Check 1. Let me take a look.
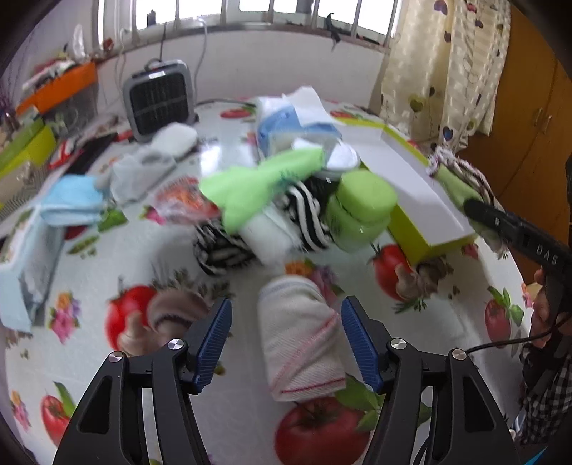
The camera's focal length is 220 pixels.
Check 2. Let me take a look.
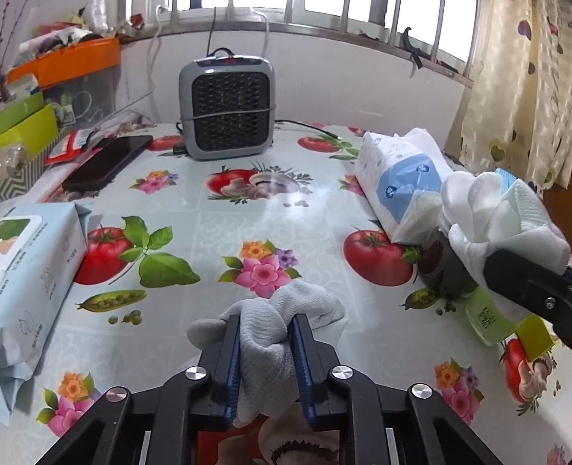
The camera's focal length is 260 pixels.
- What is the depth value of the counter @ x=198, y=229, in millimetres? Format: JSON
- {"answer_mm": 217}
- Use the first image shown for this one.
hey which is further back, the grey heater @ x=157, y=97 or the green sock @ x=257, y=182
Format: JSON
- {"answer": "grey heater"}
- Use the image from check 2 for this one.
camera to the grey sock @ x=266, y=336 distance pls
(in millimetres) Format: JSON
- {"answer_mm": 104}
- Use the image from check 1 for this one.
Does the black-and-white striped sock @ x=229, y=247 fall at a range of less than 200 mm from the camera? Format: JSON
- {"answer": true}
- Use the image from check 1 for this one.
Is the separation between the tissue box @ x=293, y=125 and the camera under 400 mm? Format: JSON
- {"answer": true}
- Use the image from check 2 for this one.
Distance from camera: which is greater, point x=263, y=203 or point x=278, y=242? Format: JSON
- {"answer": "point x=263, y=203"}
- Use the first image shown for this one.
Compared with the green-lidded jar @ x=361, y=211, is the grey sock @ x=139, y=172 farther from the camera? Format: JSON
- {"answer": true}
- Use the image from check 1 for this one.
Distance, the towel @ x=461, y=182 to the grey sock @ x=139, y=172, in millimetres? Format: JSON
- {"answer_mm": 313}
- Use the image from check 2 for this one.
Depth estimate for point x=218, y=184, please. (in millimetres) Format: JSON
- {"answer_mm": 275}
